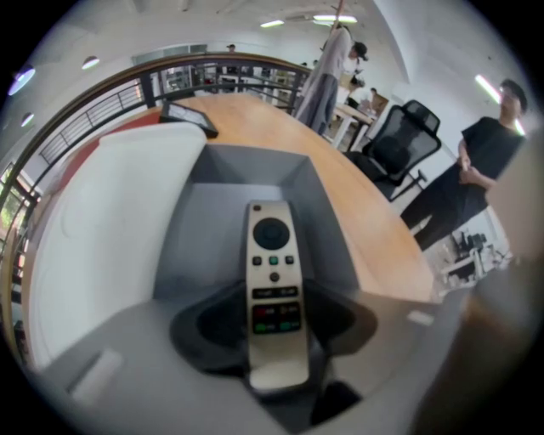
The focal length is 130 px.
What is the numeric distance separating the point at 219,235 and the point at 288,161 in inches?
4.06

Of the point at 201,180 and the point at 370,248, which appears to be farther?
the point at 370,248

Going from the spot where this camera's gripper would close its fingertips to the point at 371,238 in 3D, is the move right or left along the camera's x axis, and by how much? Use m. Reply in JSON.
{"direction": "right", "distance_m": 0.139}

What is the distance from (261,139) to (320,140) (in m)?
0.159

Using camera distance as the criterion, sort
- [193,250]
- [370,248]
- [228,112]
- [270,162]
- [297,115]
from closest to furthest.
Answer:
[193,250] < [270,162] < [370,248] < [228,112] < [297,115]

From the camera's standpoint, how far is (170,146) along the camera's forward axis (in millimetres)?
74

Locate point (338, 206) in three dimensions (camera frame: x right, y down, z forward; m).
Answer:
(0.098, -0.017, 0.181)

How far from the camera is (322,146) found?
0.887ft

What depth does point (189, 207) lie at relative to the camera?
0.404ft

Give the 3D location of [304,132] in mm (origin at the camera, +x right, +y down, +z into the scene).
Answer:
(79, -220, 291)

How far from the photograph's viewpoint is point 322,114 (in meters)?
0.734

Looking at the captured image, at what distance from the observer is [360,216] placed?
0.181m

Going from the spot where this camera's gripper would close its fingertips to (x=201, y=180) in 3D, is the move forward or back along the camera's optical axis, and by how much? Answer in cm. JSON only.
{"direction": "forward", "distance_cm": 2.3}

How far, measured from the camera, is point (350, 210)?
18.3 cm

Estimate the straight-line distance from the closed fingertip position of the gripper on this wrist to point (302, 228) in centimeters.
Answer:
5.7

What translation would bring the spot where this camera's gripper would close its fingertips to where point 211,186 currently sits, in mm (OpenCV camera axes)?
(-81, -91, 30)

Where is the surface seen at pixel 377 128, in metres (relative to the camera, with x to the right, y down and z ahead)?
(2.977, -2.571, 2.632)

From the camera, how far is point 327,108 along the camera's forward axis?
28.39 inches

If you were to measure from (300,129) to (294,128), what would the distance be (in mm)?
17

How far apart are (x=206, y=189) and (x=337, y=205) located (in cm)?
18.0

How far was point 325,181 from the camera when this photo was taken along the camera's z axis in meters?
0.204

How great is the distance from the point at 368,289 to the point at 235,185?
0.209 m

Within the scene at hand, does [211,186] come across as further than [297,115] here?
No

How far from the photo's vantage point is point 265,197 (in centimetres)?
15.0

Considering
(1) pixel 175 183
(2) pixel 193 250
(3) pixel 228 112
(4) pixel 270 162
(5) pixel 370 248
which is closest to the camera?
(1) pixel 175 183
